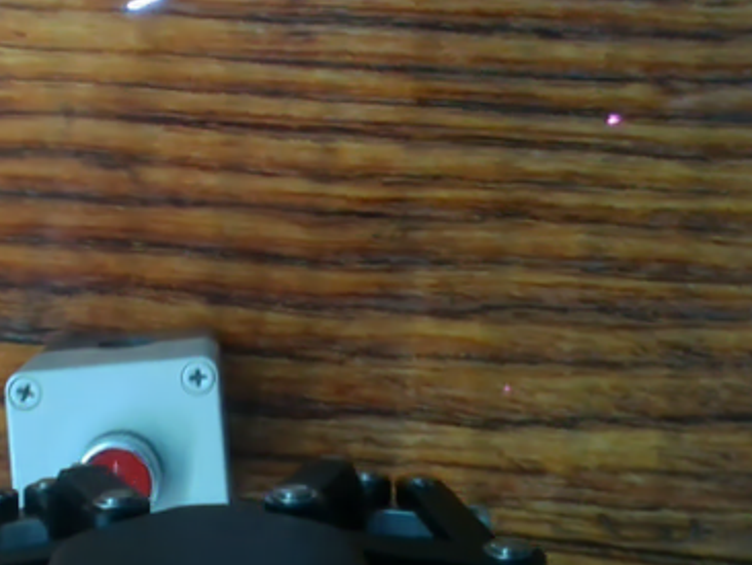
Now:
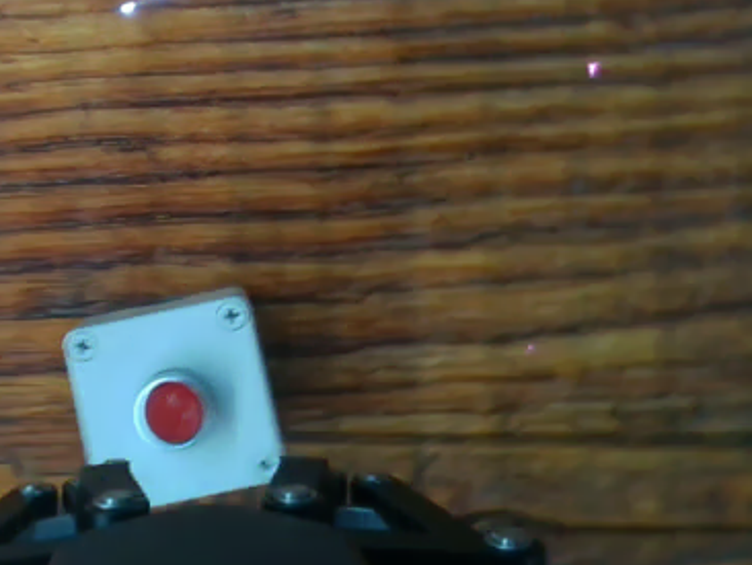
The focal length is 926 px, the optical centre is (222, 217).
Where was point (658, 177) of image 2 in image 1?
[684, 266]
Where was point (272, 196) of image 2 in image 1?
[260, 235]
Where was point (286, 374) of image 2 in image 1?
[249, 435]
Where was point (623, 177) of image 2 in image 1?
[646, 261]
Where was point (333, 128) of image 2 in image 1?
[337, 168]
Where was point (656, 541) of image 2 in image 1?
out of view
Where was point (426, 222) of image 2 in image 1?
[425, 285]
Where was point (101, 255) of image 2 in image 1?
[65, 278]
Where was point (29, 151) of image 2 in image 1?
[0, 154]
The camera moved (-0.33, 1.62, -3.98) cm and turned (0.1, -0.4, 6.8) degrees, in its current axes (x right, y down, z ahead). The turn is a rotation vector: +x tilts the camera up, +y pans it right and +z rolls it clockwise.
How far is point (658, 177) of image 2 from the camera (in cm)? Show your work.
In image 1: (684, 266)
Lens distortion: small
Without the rotation = (684, 266) rotated by (-0.1, 0.4, -6.8) degrees = (695, 212)
Parallax in x = 695 - 658 = 37 px
Pixels from centre = 695 - 222 = 473 px
Depth = (focal length * move right - pixels from centre * move ahead) / parallax = (926 * (-0.33) - 473 * (-3.98)) / 37 = (-305.58 - (-1882.54)) / 37 = 1576.96 / 37 = 42.6 cm
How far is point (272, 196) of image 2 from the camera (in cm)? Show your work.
In image 1: (260, 235)
Lens distortion: small
Without the rotation = (260, 235) rotated by (-0.1, 0.4, -6.8) degrees = (268, 232)
Parallax in y = 232 - 196 = 36 px
Pixels from centre = 232 - 217 = 15 px
Depth = (focal length * move down - pixels from centre * move ahead) / parallax = (926 * 1.62 - 15 * (-3.98)) / 36 = (1500.12 - (-59.7)) / 36 = 1559.82 / 36 = 43.3 cm
